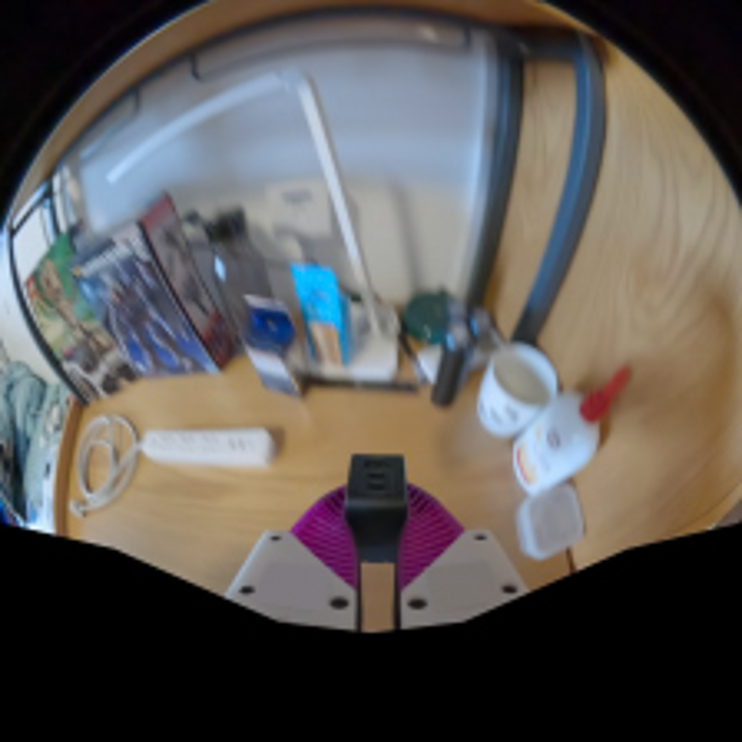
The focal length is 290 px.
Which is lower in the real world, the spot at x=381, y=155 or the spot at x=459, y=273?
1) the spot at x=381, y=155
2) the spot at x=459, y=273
2
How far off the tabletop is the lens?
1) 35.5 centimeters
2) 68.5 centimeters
1
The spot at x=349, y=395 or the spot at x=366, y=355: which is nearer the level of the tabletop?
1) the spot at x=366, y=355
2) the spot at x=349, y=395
2
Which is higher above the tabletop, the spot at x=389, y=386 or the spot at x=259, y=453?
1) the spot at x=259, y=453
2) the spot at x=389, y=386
1
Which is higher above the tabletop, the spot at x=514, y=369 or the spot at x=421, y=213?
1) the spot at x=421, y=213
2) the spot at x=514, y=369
1
